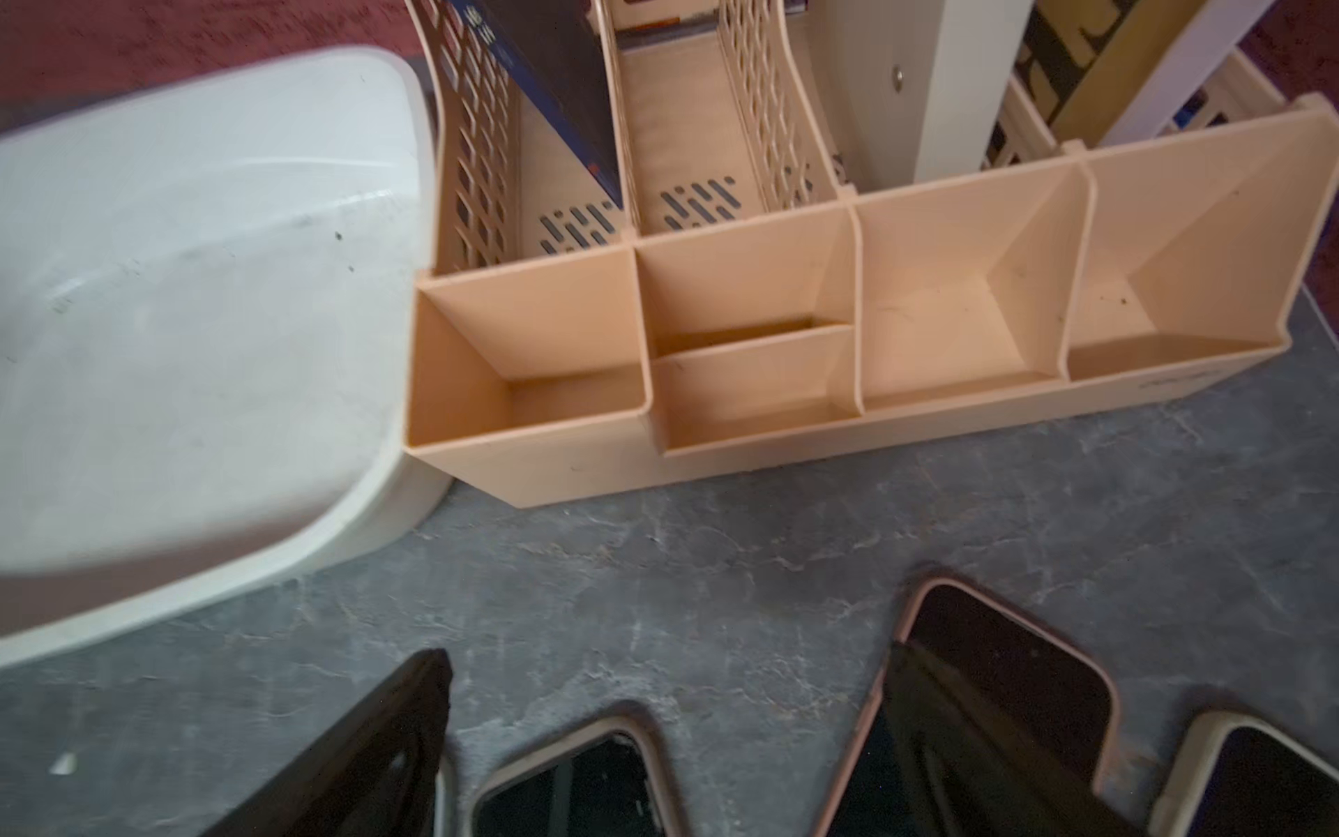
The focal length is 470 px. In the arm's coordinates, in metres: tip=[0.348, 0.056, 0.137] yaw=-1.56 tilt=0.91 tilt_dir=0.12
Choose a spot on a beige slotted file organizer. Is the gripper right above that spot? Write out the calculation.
Beige slotted file organizer: pixel (825, 333)
Spot straight below the gripper: (701, 665)
Gap right in the image: about 0.055 m
Gap up in the image: about 0.112 m
Image right, in the arm's axes = (cos(yaw), sin(yaw)) = (cos(-1.56), sin(-1.56)) = (0.011, -1.000)
Image up, in the arm's axes = (-sin(yaw), cos(yaw)) = (1.000, 0.011)
Move = gap right * image right + gap up * image up = 0.055 * (0.011, -1.000) + 0.112 * (1.000, 0.011) = (0.113, -0.054) m
Target = tip + move = (0.348, 0.056) + (0.113, -0.054) = (0.461, 0.002) m
Length of the move = sqrt(0.113^2 + (-0.054)^2) = 0.125 m
Lined up (within 0.02 m)? 0.125 >= 0.02, so no
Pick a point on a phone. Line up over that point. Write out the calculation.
Phone: pixel (588, 786)
Spot straight below the gripper: (701, 665)
Gap right in the image: about -0.046 m
Gap up in the image: about -0.042 m
Image right, in the arm's axes = (cos(yaw), sin(yaw)) = (cos(-1.56), sin(-1.56)) = (0.011, -1.000)
Image up, in the arm's axes = (-sin(yaw), cos(yaw)) = (1.000, 0.011)
Move = gap right * image right + gap up * image up = -0.046 * (0.011, -1.000) + (-0.042) * (1.000, 0.011) = (-0.043, 0.046) m
Target = tip + move = (0.348, 0.056) + (-0.043, 0.046) = (0.305, 0.102) m
Length of the move = sqrt((-0.043)^2 + 0.046^2) = 0.063 m
Already lined up (within 0.02 m)? 0.063 >= 0.02, so no
